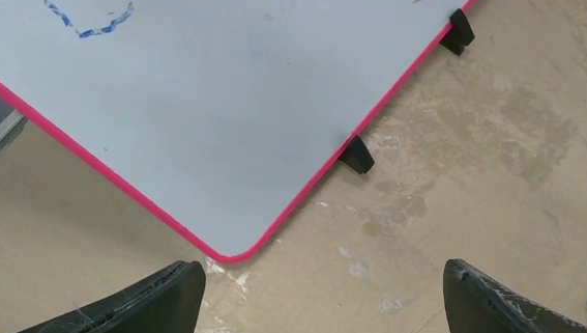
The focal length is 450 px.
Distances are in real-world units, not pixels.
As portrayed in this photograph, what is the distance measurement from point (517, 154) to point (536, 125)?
3.7 centimetres

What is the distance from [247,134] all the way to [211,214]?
6.0 centimetres

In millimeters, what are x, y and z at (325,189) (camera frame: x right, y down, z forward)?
(28, 19, 369)

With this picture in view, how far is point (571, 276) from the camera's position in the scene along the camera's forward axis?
0.347 metres

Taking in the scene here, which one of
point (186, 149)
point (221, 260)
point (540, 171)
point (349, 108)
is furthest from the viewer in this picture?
point (540, 171)

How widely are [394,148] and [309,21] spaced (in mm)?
133

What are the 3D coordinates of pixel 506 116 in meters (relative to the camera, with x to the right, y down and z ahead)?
(0.196, -0.046, 0.391)

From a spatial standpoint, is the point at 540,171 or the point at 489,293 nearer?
the point at 489,293

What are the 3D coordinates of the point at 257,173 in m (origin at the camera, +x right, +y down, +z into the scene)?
(-0.025, 0.006, 0.321)

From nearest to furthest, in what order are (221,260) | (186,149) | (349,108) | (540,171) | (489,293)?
(489,293)
(186,149)
(221,260)
(349,108)
(540,171)

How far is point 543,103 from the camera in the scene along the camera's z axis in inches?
15.60

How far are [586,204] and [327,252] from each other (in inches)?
9.27

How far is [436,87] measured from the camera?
1.311ft

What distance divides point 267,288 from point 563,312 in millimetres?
245

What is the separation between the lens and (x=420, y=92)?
0.398 m

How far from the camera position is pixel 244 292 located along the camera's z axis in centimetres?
34.4

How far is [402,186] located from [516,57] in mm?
176

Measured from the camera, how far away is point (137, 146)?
27.4cm

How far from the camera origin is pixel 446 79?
1.321ft

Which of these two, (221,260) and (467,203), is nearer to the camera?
(221,260)

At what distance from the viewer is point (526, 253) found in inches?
13.88

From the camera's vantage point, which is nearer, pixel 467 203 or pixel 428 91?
pixel 467 203

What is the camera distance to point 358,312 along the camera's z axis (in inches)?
13.34
